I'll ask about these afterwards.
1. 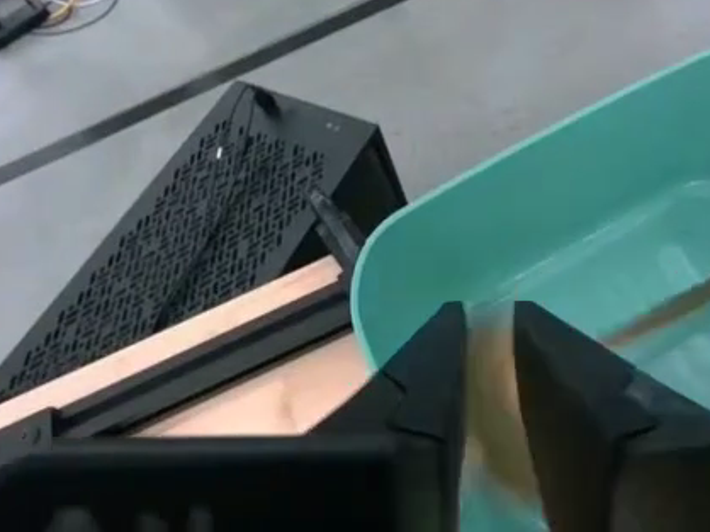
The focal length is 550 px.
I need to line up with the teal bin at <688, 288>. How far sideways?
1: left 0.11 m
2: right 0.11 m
2: right 0.11 m
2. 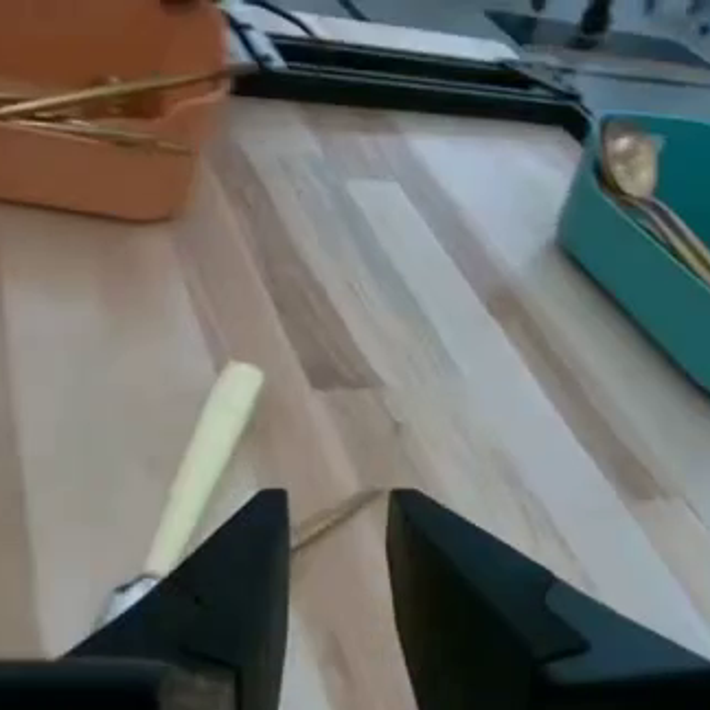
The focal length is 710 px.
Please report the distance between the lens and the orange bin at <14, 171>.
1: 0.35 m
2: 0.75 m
1: 0.35 m
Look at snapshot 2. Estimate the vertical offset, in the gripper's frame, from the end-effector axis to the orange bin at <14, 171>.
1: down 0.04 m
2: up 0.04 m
2: up 0.04 m
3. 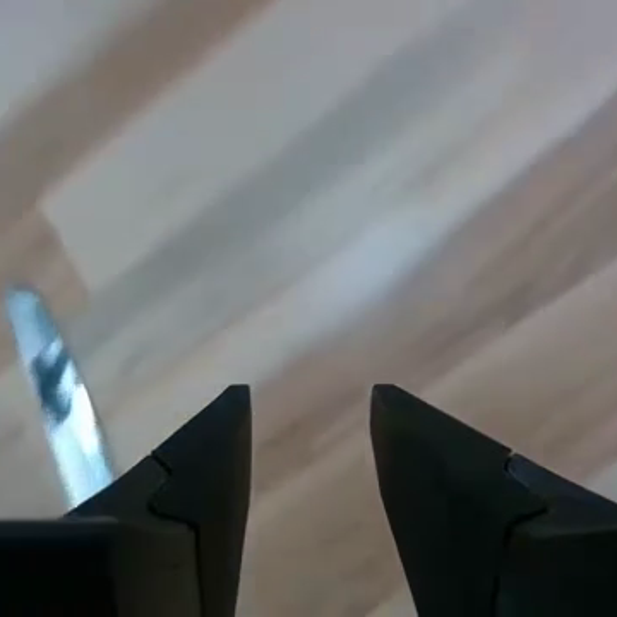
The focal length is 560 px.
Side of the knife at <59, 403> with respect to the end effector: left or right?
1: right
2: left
2: left
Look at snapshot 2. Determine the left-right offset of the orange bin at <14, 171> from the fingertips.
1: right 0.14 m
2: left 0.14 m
2: left 0.14 m
